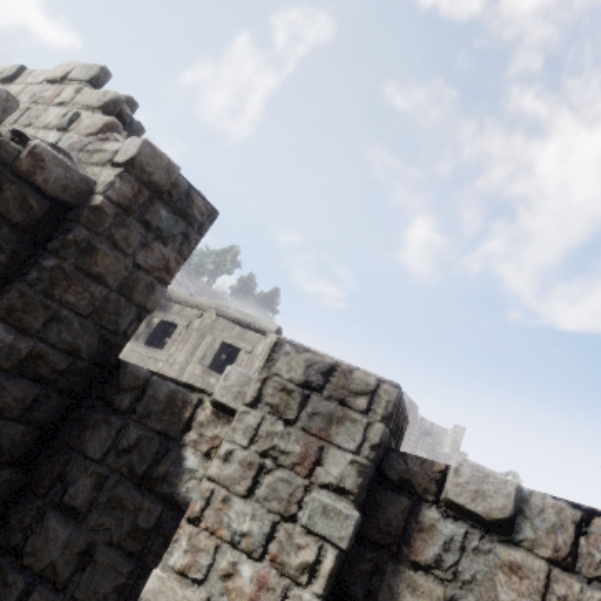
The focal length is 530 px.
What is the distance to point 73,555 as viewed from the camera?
520 centimetres

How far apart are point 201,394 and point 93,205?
2.14m

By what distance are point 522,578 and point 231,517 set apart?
2.34 metres

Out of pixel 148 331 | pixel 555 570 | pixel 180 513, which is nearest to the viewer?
pixel 555 570

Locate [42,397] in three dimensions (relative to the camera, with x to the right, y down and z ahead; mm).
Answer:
(-2377, 883, 5591)

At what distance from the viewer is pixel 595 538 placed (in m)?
4.11

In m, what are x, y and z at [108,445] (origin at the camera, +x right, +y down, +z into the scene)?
(-1.76, 1.35, 5.58)

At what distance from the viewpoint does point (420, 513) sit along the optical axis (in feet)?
14.9

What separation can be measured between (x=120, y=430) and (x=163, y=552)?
4.03 feet

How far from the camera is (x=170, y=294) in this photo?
18149mm

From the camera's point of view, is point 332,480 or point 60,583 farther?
point 60,583

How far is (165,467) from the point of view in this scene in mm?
5321

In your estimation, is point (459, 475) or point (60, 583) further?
point (60, 583)

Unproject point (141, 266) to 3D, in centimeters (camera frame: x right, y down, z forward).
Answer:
(-165, -40, 605)

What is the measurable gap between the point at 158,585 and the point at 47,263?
9.62ft

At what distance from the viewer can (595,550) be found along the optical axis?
408 centimetres

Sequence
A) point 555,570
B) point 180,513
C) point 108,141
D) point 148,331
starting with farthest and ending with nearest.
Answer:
1. point 148,331
2. point 108,141
3. point 180,513
4. point 555,570

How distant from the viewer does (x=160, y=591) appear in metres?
4.46

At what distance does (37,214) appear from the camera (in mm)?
5421

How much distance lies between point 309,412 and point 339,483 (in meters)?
0.64

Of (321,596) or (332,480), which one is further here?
(332,480)

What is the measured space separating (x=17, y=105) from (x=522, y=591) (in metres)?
5.85

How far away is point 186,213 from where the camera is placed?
6.32m
